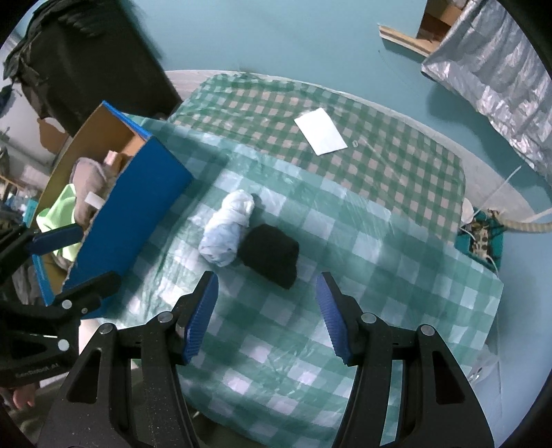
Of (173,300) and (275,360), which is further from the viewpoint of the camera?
(173,300)

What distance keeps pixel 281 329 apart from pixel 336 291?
16.9 cm

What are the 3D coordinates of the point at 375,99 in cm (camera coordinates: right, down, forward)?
(38.9, -44.3, 59.8)

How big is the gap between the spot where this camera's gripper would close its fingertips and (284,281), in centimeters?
9.4

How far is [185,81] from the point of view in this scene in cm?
90.2

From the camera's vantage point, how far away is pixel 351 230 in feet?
0.833

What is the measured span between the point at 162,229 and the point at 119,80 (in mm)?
914

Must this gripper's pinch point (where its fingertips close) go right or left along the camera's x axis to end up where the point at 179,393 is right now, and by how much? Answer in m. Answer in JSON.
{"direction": "left", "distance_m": 0.028}

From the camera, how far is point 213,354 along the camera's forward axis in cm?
23.6

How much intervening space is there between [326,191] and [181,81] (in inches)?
43.75

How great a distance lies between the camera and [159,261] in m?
0.276

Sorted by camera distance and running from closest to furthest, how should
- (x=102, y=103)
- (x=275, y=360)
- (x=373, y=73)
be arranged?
(x=275, y=360), (x=102, y=103), (x=373, y=73)

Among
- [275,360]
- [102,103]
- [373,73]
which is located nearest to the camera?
[275,360]

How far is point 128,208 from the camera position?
221mm

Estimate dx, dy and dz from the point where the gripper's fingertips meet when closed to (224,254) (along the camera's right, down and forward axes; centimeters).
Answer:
(-4.8, -0.2, 9.6)

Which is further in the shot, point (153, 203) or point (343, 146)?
point (343, 146)

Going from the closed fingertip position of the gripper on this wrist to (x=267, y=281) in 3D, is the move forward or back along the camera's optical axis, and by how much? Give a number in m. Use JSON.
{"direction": "forward", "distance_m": 0.124}

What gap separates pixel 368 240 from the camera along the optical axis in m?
0.248

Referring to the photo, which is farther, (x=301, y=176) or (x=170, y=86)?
(x=170, y=86)

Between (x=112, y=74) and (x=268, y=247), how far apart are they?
1.039 meters

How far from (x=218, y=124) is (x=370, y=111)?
56.8 cm

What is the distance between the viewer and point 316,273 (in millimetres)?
247

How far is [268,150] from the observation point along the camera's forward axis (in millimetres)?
688

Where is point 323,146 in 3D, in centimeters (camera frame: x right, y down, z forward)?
(18.1, -24.6, 63.7)

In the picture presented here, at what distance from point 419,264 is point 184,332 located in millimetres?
283

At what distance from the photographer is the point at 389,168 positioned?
0.609m

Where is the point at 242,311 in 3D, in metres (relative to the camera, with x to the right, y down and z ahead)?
(-0.030, 0.109, 0.247)
